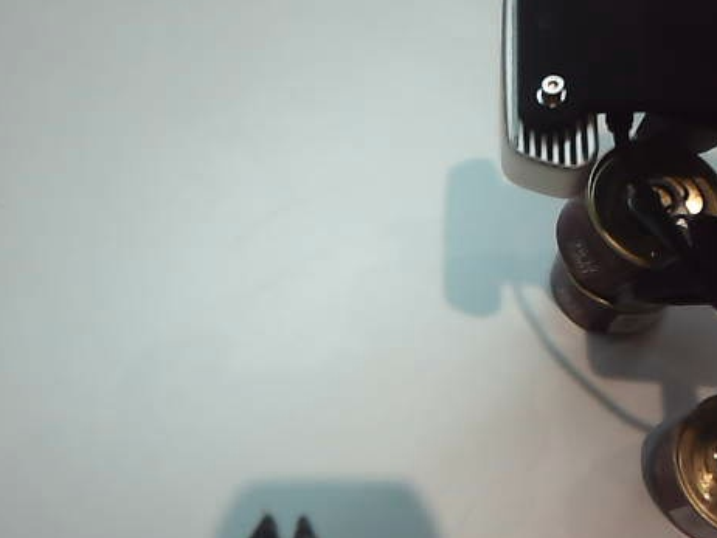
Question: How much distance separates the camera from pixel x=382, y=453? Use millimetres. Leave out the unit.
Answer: 307

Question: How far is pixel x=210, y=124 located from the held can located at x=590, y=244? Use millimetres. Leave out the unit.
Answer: 223

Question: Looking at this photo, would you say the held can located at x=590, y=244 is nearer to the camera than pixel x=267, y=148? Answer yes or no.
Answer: yes

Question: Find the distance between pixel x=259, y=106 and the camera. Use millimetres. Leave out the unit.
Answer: 391

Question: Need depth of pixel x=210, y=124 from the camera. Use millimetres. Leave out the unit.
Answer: 390

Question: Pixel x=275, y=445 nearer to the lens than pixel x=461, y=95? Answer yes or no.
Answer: yes

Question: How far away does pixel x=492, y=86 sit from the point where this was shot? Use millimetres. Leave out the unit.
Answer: 380

